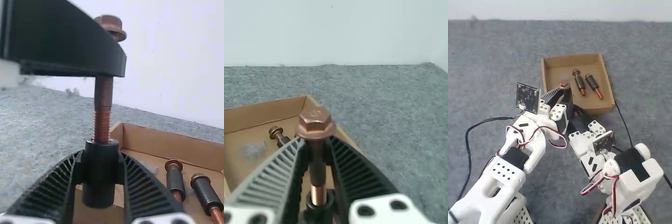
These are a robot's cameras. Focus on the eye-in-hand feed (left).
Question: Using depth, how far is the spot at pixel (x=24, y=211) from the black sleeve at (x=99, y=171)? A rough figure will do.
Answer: 4 centimeters

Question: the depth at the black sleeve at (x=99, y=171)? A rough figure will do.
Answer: 11 centimeters

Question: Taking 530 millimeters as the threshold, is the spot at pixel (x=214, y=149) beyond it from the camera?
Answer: no

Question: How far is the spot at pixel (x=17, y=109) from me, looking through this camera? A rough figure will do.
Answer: 45 centimeters

